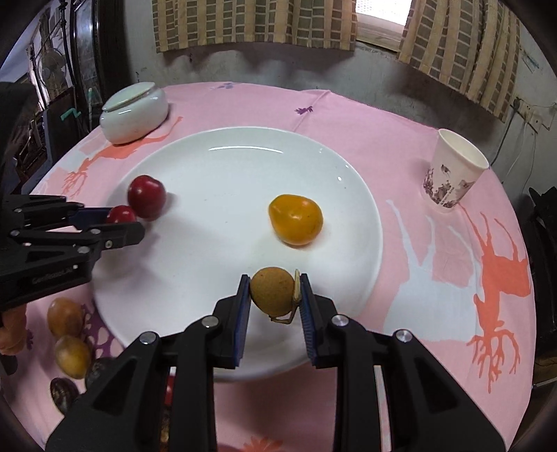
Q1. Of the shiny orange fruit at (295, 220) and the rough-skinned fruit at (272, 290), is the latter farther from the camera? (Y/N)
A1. N.

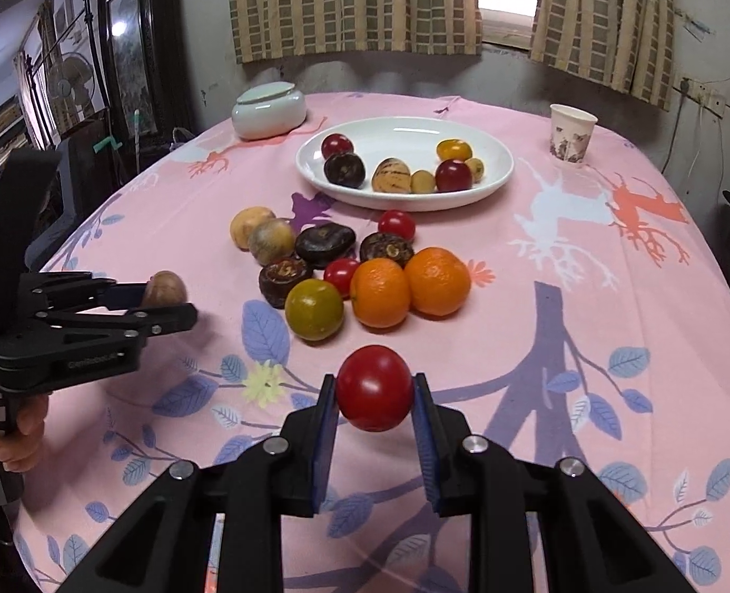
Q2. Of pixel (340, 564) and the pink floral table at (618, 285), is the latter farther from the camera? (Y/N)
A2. Y.

